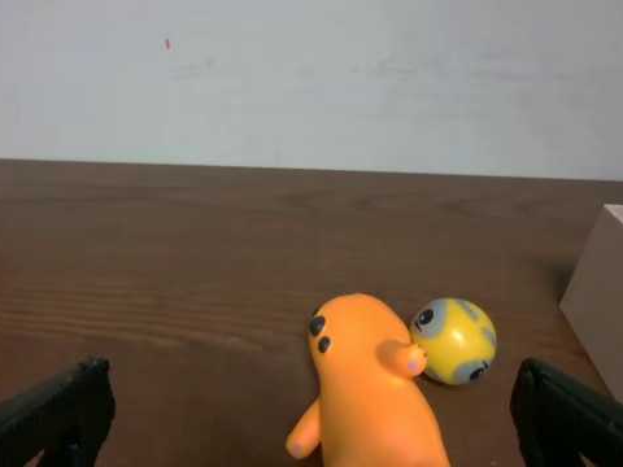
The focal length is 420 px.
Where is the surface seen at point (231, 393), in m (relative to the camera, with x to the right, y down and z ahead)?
(-0.054, 0.109, 0.284)

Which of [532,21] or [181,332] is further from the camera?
[532,21]

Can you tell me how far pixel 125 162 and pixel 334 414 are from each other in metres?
0.522

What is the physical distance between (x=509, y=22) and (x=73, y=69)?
55.4cm

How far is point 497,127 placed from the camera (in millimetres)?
579

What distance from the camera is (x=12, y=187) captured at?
20.90 inches

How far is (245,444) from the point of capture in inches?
10.01

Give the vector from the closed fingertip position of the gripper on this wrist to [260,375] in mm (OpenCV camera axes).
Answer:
(-34, 67, 204)

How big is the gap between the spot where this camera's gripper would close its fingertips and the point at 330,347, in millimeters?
164

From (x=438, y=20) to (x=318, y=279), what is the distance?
353 mm

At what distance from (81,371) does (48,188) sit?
1.766 feet

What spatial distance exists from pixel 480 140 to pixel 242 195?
339 mm

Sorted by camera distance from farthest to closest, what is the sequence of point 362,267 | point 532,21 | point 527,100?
point 527,100 → point 532,21 → point 362,267

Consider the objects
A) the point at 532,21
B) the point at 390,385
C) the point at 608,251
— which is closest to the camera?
the point at 390,385

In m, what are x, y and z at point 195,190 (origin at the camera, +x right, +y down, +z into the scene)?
(-0.150, -0.056, 0.542)

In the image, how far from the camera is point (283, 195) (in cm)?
54.0

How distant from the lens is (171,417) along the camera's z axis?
268 mm

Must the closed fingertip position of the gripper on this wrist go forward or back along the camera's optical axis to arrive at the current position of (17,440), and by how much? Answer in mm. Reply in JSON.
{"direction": "back", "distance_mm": 29}

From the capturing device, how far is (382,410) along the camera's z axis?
0.209 meters

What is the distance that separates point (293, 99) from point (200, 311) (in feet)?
1.082

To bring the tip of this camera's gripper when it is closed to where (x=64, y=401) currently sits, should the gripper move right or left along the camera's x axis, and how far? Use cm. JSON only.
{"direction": "left", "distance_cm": 4.4}

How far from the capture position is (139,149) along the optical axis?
0.603 m

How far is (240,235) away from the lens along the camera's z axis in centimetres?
45.4

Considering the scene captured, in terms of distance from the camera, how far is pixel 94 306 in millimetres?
350

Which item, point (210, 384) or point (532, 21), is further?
point (532, 21)

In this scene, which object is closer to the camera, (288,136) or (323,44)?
(323,44)

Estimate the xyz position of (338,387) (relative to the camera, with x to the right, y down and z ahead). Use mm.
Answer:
(14, 85, 232)
